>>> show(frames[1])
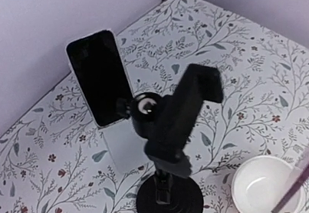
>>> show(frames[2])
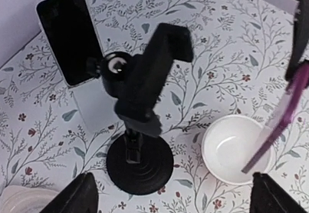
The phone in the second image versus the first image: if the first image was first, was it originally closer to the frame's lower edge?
yes

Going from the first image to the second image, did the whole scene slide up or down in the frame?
up

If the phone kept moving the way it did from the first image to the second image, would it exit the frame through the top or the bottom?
the top

